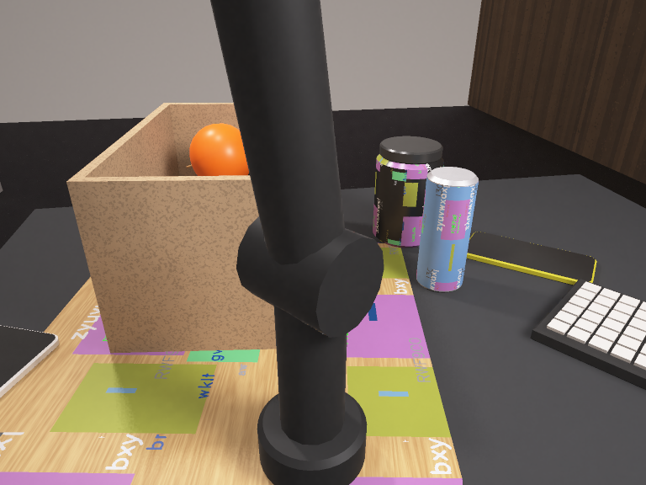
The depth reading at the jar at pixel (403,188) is 602 mm.
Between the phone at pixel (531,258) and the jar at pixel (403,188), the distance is 183 mm.
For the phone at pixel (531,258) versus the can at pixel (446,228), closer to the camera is the can.
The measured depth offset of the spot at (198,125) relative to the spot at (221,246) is 241 mm.
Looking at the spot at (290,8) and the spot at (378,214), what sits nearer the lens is the spot at (290,8).
